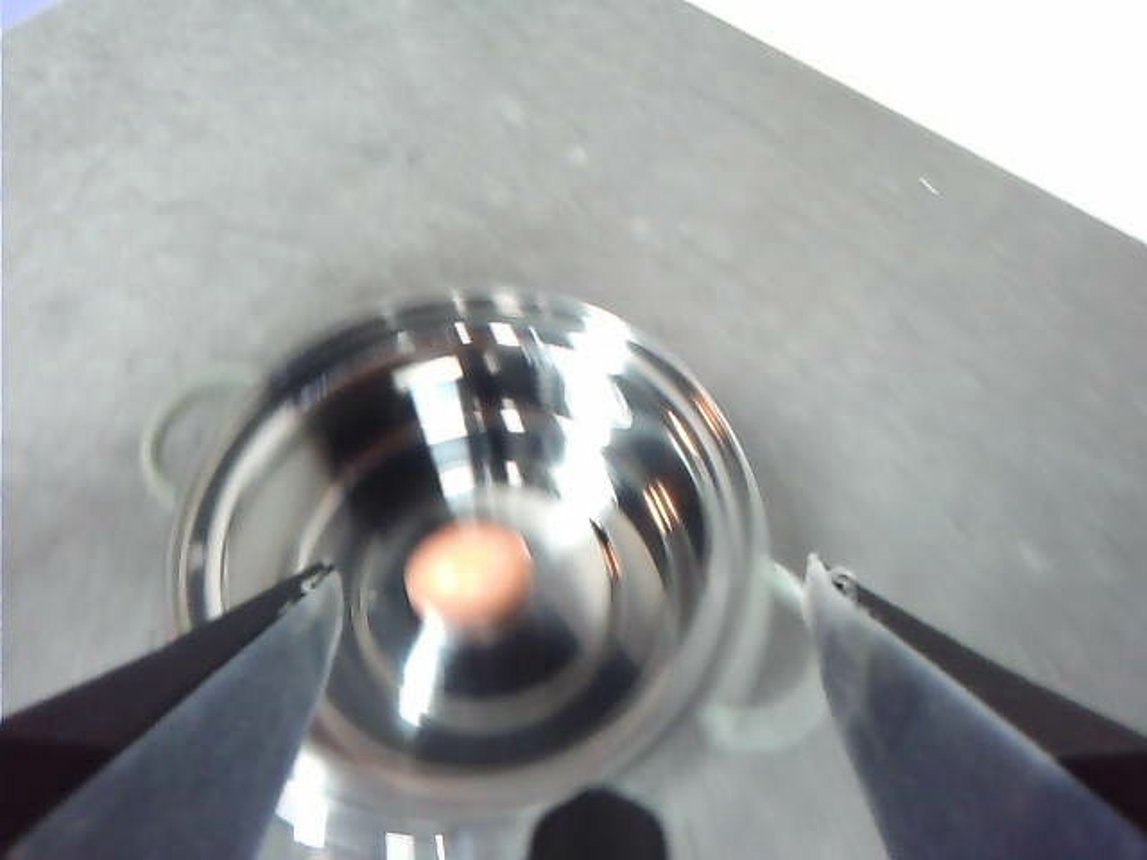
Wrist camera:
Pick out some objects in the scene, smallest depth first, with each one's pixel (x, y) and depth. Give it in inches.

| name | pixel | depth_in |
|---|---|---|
| orange round object | [463, 574] | 14.0 |
| shiny metal pot | [635, 500] | 15.7 |

